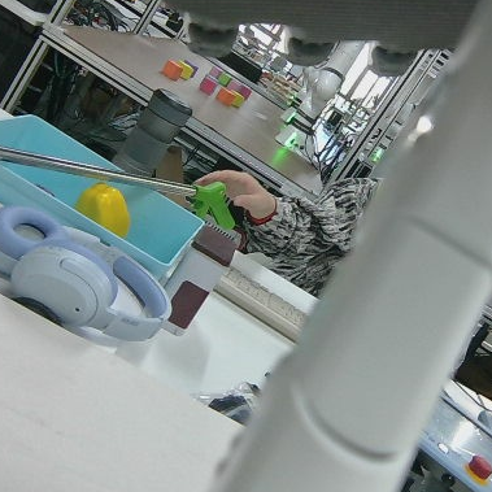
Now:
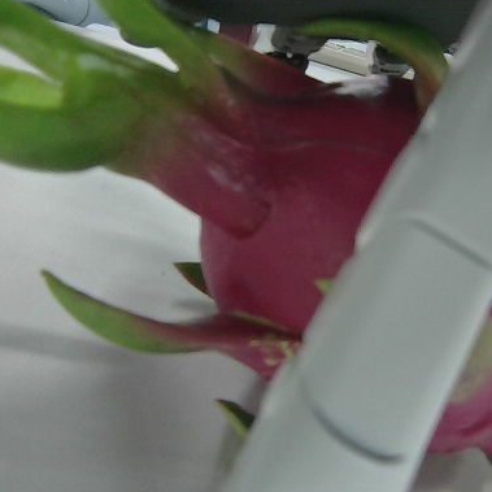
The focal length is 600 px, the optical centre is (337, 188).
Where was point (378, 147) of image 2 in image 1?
out of view
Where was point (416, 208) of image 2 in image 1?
moved
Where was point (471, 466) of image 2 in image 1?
out of view
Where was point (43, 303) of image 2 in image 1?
out of view
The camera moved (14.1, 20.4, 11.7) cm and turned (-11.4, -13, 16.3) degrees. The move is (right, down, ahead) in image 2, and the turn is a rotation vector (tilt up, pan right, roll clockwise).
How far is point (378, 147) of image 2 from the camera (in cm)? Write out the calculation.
In image 1: out of view, so can't triangulate
Estimated depth ≈ 12.1 cm
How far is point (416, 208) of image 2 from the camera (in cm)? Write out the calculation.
In image 1: it moved, so can't triangulate
Estimated depth ≈ 7.0 cm
